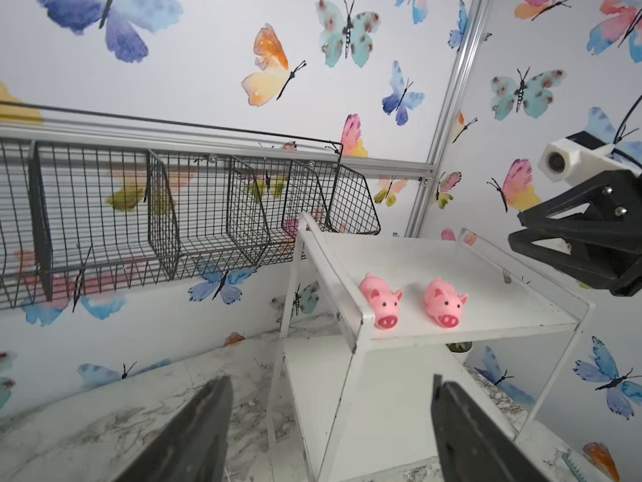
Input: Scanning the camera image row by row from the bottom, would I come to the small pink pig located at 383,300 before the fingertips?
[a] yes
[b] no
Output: [b] no
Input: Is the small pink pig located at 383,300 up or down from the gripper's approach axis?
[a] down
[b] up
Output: [a] down
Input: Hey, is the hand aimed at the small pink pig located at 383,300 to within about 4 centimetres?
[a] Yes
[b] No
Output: [b] No
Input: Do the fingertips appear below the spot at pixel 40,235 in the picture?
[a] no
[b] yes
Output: [b] yes
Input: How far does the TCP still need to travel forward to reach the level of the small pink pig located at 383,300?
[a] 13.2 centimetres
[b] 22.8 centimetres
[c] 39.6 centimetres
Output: [a] 13.2 centimetres
